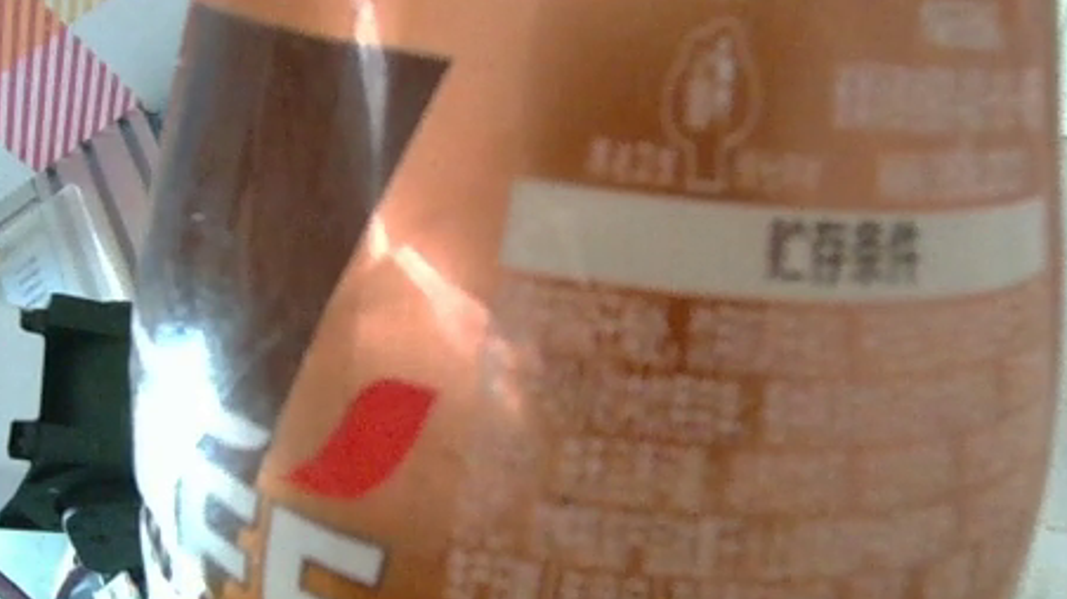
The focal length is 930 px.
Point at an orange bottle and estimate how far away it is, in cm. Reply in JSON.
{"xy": [600, 300], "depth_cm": 4.5}
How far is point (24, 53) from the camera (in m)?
0.57
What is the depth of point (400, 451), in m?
0.05
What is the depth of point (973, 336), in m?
0.05
